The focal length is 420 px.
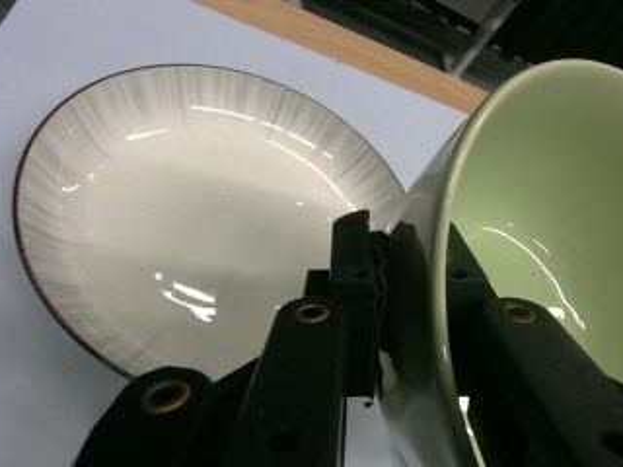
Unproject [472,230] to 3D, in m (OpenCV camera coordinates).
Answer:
(0.066, -0.001, 0.167)

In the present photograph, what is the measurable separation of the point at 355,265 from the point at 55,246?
0.430ft

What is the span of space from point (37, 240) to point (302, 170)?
0.453 ft

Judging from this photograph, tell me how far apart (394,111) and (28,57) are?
0.793 ft

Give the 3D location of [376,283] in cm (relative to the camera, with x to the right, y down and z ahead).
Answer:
(1.3, 1.0, 8.5)

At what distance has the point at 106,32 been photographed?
26.3 cm

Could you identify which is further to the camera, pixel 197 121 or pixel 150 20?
pixel 150 20

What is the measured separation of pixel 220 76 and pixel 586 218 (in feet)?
0.645

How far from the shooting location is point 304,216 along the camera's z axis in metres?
0.237

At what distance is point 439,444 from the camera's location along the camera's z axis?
71 millimetres

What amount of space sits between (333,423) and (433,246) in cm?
3.9

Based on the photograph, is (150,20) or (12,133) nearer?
(12,133)

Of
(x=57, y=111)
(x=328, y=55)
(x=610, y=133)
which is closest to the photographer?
(x=610, y=133)

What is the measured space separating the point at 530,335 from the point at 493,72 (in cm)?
229.9

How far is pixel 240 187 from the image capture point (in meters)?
0.231

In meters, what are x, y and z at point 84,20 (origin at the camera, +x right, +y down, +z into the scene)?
(-0.133, -0.126, 0.261)

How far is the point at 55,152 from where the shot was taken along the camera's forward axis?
18.0 cm

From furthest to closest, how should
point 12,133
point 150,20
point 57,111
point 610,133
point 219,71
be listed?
point 150,20 → point 219,71 → point 12,133 → point 57,111 → point 610,133

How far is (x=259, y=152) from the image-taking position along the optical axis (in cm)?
24.8

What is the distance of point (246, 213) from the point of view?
225 millimetres

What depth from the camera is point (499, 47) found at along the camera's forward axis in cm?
216.8

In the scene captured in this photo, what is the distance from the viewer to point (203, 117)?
0.240m

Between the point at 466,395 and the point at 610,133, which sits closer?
the point at 466,395
